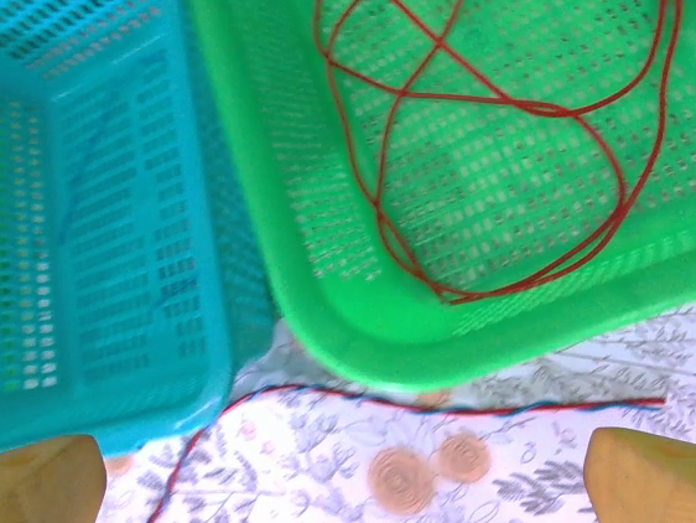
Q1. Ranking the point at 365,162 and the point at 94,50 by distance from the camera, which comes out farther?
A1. The point at 94,50.

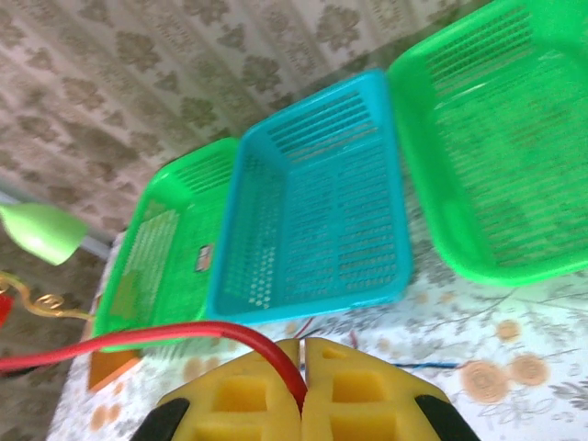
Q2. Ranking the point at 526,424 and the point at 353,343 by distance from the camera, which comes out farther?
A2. The point at 353,343.

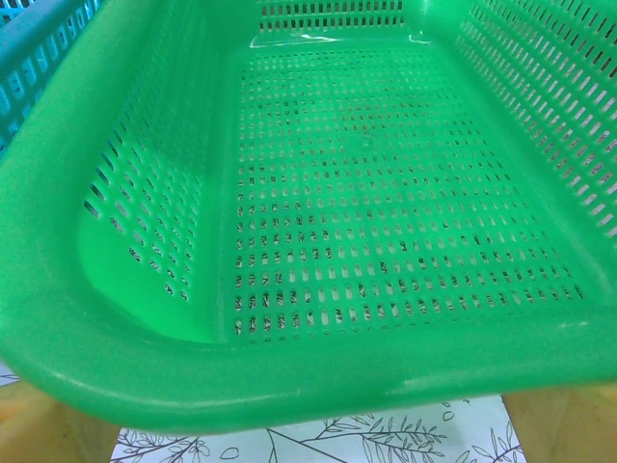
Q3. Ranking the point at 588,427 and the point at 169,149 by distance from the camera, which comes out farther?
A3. The point at 169,149.

